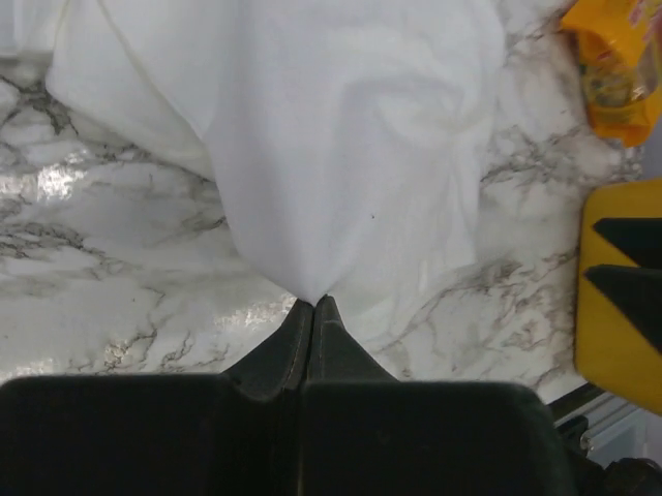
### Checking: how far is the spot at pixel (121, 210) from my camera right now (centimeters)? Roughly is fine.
27

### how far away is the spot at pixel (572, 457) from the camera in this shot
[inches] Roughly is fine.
21

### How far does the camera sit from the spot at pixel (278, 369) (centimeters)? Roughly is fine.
8

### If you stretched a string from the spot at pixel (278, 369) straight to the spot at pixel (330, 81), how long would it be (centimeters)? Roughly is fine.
24

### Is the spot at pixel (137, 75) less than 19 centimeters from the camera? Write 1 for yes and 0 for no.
0

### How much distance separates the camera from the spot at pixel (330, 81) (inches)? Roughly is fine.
11

